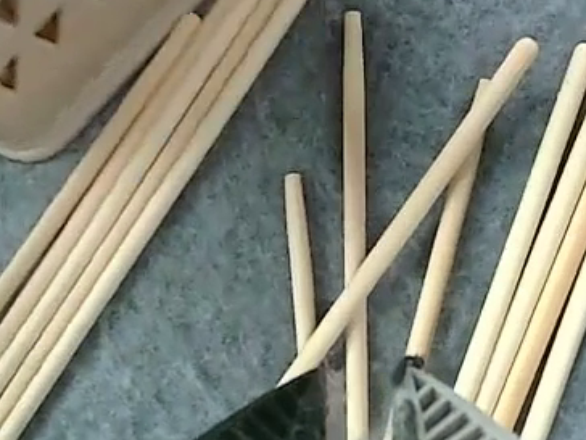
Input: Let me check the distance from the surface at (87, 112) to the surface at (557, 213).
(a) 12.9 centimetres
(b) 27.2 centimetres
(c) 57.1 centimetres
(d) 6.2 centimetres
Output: a
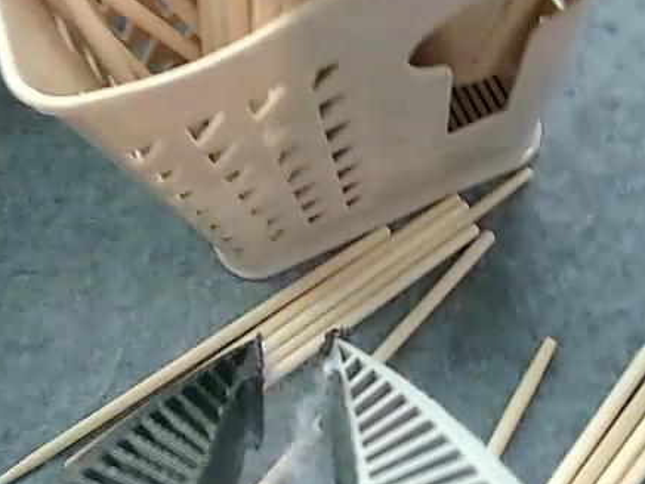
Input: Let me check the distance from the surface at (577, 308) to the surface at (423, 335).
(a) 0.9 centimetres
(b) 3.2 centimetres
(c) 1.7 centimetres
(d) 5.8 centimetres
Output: d
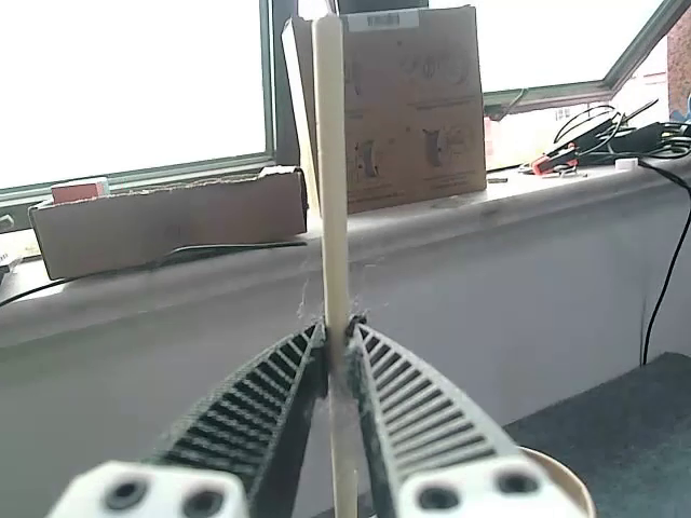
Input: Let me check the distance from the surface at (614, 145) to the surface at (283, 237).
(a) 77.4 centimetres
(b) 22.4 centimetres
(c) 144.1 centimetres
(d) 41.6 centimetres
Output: d
